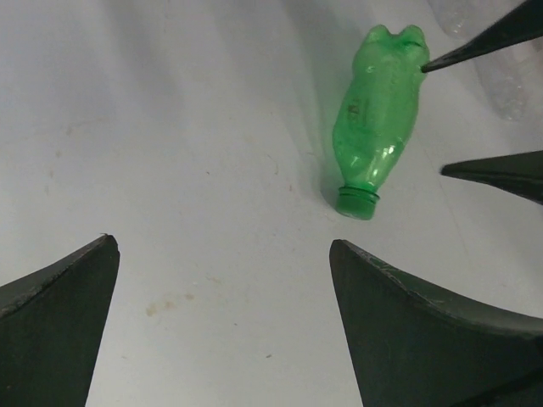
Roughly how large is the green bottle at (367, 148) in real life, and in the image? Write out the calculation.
Actual span: about 15.3 cm
Endpoints: (348, 215), (401, 32)
Span in the image = sqrt((401 - 348)^2 + (215 - 32)^2) = 191 px
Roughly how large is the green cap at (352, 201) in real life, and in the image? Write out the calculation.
Actual span: about 3.0 cm
Endpoints: (337, 198), (374, 207)
Span in the image = sqrt((374 - 337)^2 + (207 - 198)^2) = 38 px
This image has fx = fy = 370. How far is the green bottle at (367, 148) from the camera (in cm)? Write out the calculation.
Depth = focal length * actual span / span in the image = 370 * 15.3 / 191 = 29.6 cm
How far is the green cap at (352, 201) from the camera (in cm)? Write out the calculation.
Depth = focal length * actual span / span in the image = 370 * 3.0 / 38 = 29.2 cm
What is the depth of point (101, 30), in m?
0.288
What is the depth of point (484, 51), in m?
0.203
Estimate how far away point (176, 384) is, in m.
0.249
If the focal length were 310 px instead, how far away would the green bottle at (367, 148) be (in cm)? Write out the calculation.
Depth = focal length * actual span / span in the image = 310 * 15.3 / 191 = 24.8 cm
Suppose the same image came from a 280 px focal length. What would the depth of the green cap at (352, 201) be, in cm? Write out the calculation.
Depth = focal length * actual span / span in the image = 280 * 3.0 / 38 = 22.1 cm
